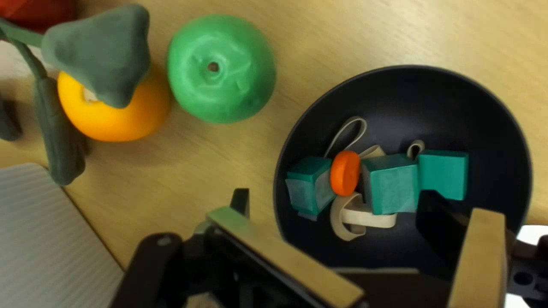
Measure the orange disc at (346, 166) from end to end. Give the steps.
True span ≈ 3.7 cm
Opposite edges: (340, 195), (350, 151)
Apparent span = √((350 − 340)² + (195 − 151)²) = 45 px
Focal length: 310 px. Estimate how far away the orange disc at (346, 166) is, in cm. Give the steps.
Distance from the camera = focal length × true span / apparent span = 310 × 3.7 / 45 = 25.5 cm
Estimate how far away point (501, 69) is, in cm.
25.4
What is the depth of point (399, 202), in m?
0.253
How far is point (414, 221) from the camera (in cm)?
27.8
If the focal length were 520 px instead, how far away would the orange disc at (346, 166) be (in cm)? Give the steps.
Distance from the camera = focal length × true span / apparent span = 520 × 3.7 / 45 = 42.8 cm
